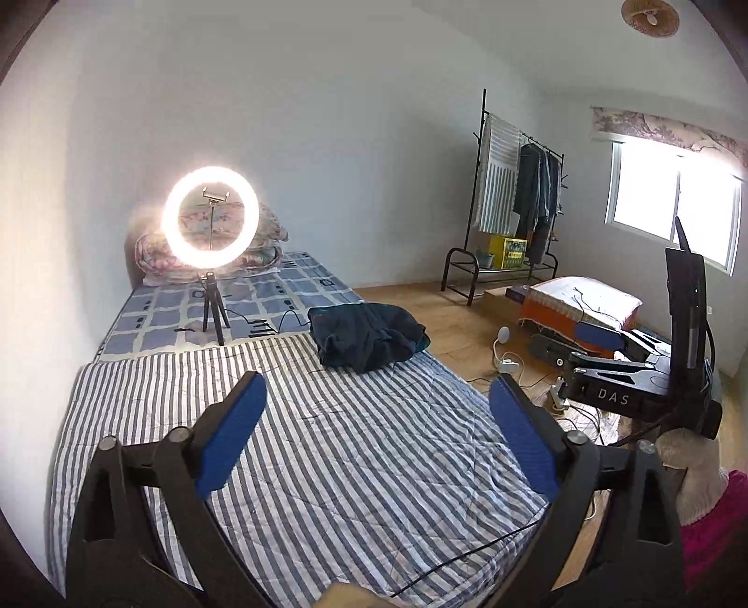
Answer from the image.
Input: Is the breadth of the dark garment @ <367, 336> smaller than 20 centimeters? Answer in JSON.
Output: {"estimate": false}
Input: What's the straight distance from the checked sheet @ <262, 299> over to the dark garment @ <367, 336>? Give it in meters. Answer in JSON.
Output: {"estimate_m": 0.534}
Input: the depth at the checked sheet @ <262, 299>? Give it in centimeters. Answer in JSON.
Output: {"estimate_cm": 106.7}
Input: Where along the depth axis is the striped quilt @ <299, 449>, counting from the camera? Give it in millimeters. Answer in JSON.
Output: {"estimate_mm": 457}
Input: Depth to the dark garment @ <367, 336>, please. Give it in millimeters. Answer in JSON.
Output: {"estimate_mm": 759}
